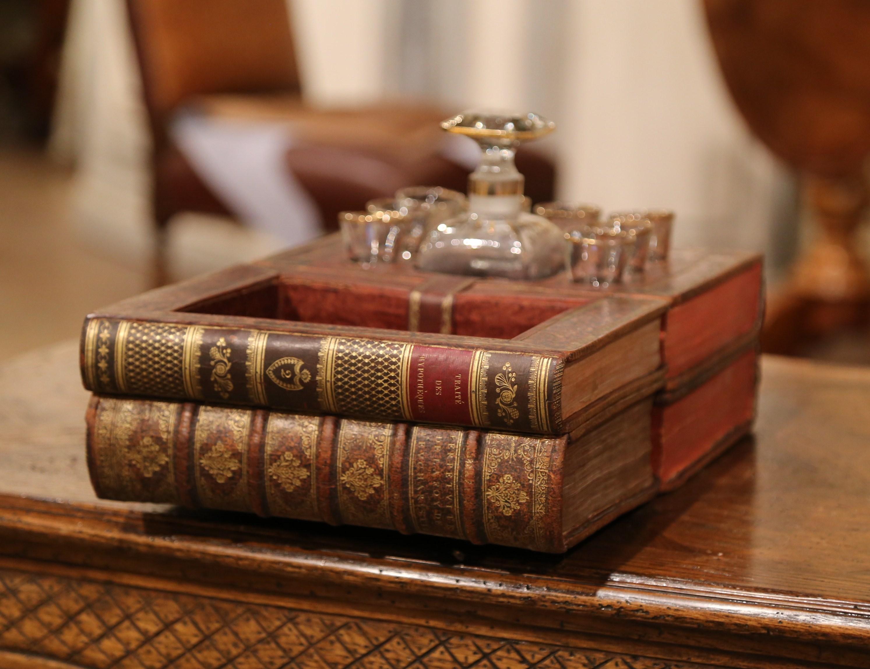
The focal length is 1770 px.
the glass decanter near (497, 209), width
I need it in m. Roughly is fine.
0.11 m, roughly.
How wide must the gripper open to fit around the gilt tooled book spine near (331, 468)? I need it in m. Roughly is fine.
Something like 0.06 m.
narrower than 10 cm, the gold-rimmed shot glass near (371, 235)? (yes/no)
yes
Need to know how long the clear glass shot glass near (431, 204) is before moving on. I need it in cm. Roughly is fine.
It comes to about 5 cm.
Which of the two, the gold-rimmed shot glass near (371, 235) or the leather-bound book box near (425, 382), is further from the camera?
The gold-rimmed shot glass sits farther back.
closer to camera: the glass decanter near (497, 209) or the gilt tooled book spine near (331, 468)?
Pretty sure it's the gilt tooled book spine.
